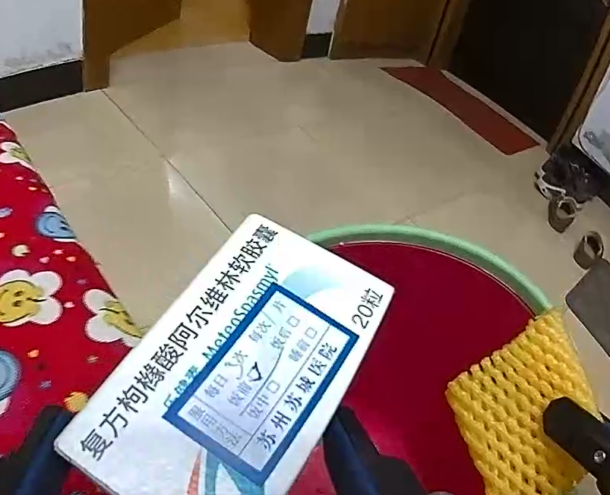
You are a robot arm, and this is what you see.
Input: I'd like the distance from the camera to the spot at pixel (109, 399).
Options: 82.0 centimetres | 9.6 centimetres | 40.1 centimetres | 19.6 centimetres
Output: 9.6 centimetres
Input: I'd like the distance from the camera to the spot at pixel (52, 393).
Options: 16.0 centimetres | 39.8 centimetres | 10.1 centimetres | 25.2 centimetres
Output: 16.0 centimetres
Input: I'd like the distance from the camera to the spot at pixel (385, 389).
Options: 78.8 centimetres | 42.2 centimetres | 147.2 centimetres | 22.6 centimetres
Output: 42.2 centimetres
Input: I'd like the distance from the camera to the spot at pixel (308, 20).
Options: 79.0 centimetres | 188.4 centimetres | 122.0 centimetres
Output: 188.4 centimetres
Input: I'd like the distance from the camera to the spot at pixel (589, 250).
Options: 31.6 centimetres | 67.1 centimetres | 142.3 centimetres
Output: 142.3 centimetres
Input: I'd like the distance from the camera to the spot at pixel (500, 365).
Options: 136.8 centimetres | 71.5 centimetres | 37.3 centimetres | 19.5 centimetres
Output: 19.5 centimetres
